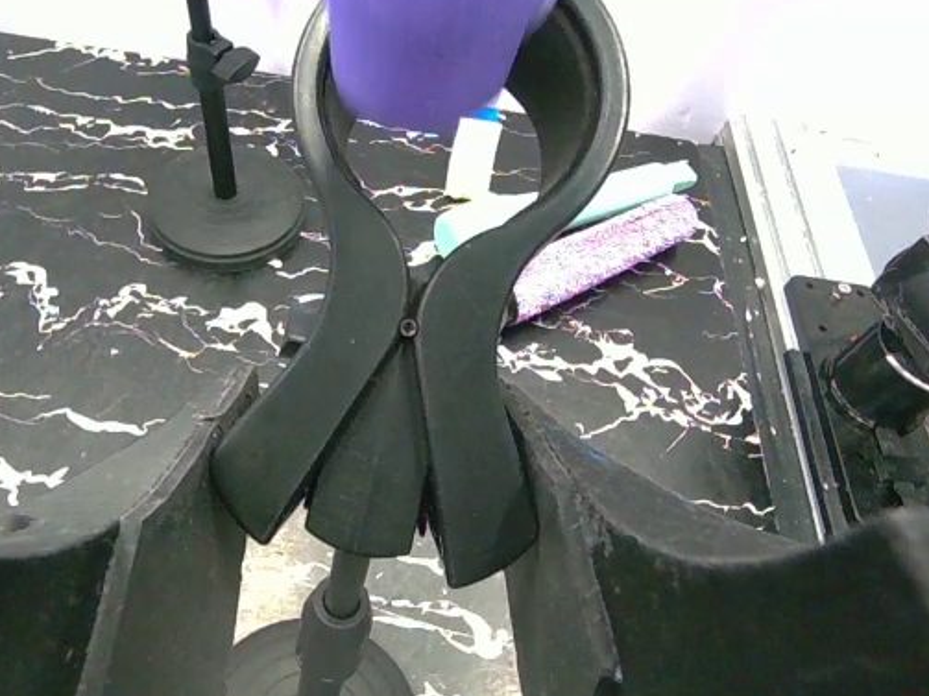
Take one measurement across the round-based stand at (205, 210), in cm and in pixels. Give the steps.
True size ≈ 10.7 cm
Opposite edges: (150, 210), (301, 210)
Size in the image = 301 - 150 = 151 px
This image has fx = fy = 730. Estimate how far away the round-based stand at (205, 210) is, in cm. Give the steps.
Distance from the camera = focal length × true size / size in the image = 730 × 10.7 / 151 = 51.7 cm
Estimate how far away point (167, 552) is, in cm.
8.9
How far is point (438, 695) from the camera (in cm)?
36.5
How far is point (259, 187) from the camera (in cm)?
53.0
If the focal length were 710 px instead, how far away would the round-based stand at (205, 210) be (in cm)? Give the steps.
Distance from the camera = focal length × true size / size in the image = 710 × 10.7 / 151 = 50.3 cm
